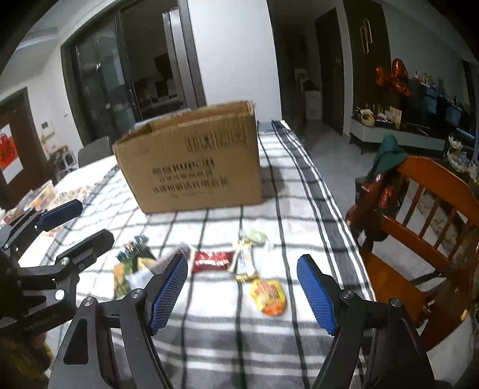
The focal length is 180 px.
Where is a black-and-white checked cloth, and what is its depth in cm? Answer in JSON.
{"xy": [302, 191], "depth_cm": 32.1}
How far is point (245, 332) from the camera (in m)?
0.16
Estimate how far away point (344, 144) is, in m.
2.16
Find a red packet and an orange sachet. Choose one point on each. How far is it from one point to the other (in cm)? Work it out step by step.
Red packet: pixel (212, 261), depth: about 21.5 cm
Orange sachet: pixel (268, 296), depth: about 17.1 cm
Offset in the image plane: about 6.9 cm
Depth offset = 21.5 - 17.1 = 4.4 cm
Total distance = sqrt(offset in the image plane^2 + depth offset^2) = sqrt(6.9^2 + 4.4^2) = 8.2 cm
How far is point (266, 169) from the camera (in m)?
0.40
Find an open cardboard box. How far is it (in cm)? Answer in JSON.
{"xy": [192, 161], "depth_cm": 25.5}
